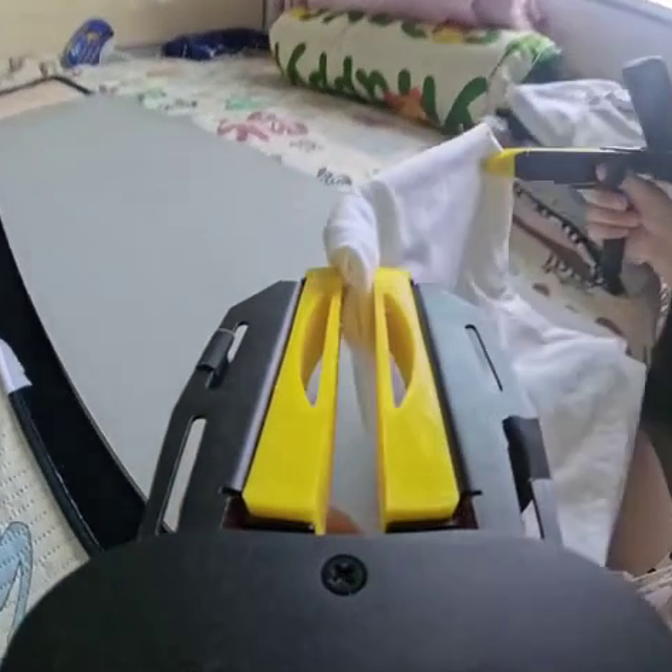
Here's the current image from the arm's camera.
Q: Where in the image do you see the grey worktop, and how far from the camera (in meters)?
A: (151, 249), 0.72 metres
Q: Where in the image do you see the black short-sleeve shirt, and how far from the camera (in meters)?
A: Not in frame
